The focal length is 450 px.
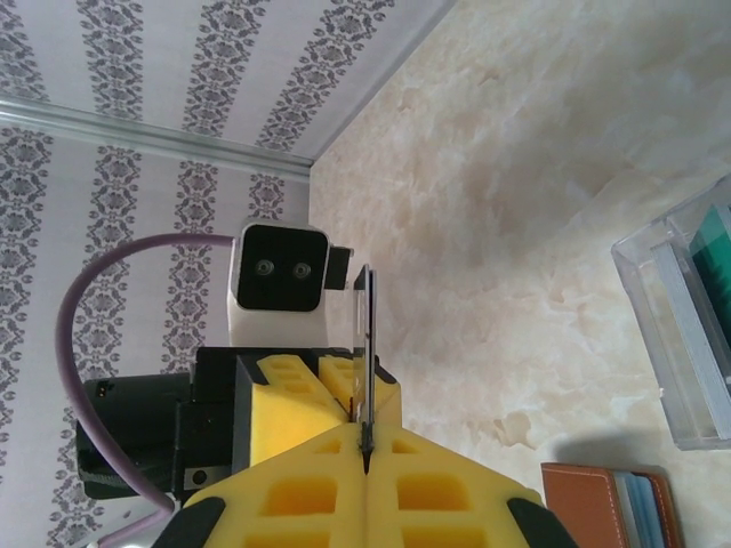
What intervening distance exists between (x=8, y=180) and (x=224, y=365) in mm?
755

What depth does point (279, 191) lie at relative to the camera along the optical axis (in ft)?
3.010

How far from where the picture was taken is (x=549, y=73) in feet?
1.139

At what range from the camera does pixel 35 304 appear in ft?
2.313

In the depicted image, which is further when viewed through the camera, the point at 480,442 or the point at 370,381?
the point at 480,442

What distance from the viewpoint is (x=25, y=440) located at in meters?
0.669

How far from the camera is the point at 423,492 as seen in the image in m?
0.071

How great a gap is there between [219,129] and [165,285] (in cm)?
29.9

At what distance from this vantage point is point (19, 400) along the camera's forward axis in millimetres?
674

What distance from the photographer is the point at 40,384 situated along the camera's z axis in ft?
2.260

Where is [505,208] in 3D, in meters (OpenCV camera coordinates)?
(0.118, -0.060, 0.380)

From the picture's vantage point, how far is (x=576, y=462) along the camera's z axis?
0.975ft

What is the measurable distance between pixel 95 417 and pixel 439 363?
1.032ft

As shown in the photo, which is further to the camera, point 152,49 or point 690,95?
point 152,49

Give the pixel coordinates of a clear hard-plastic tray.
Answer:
(668, 344)

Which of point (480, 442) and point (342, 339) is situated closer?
point (480, 442)

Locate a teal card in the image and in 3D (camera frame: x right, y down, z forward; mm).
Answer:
(714, 257), at (153, -9, 195)

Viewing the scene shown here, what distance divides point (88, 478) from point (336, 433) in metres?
0.240

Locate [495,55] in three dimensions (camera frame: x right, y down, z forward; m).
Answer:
(0.118, -0.205, 0.408)
